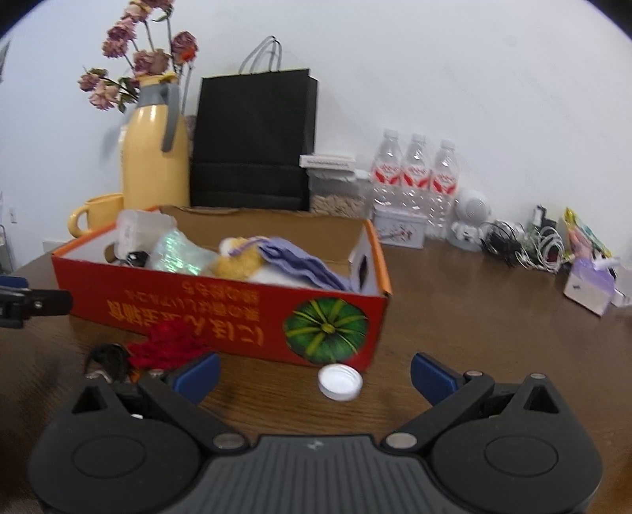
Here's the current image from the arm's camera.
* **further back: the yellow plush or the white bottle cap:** yellow plush
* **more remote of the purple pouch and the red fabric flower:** purple pouch
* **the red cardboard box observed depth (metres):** 0.209
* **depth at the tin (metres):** 0.536
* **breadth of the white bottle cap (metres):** 0.033
